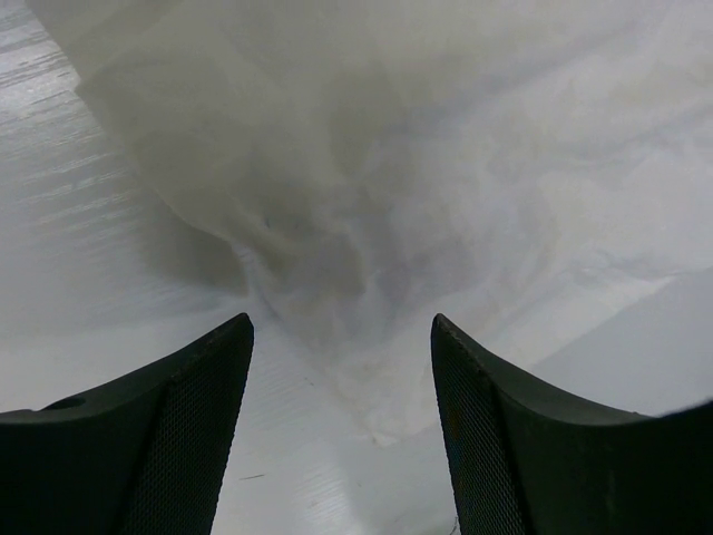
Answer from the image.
Depth to point 426,211, please. Roughly is fine.
6 inches
Which one is closer to the lens, point 595,419 or point 491,258, in this image?
point 595,419
Say the depth of point 58,25. Roughly is fine.
4 inches
How far does point 344,86 lie from the point of view of this shot? Roughly is fine.
5 inches
